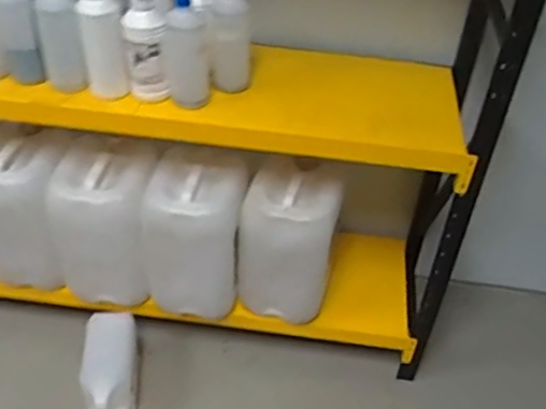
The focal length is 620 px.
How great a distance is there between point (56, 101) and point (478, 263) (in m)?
1.384

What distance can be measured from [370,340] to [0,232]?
102.3 cm

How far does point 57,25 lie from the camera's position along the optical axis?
129.7 cm

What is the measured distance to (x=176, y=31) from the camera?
1.281 meters

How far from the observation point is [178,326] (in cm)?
175.8

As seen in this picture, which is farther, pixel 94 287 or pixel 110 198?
pixel 94 287

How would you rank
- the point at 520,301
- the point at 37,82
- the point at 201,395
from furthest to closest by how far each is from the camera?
the point at 520,301, the point at 201,395, the point at 37,82

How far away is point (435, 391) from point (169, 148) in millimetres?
1013

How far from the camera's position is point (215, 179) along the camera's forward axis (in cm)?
152.8

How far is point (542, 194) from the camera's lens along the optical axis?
1.867 metres

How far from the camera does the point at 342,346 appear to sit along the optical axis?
1.763m

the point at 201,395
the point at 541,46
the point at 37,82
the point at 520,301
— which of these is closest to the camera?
the point at 37,82

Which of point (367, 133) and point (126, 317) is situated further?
point (126, 317)

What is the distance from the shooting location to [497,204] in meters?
1.922

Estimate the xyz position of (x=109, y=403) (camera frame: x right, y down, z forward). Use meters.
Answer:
(-0.406, 0.499, 1.527)

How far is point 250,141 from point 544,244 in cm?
111.1

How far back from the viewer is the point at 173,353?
175.0 centimetres

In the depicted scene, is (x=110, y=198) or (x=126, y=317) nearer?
(x=110, y=198)

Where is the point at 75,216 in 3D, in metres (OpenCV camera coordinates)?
(-0.472, 0.032, 1.502)

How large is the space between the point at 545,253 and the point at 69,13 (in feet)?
5.105

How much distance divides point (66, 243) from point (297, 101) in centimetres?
67.0

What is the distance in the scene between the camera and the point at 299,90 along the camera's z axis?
1489 millimetres

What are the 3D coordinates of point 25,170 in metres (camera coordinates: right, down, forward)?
(-0.604, -0.080, 1.541)
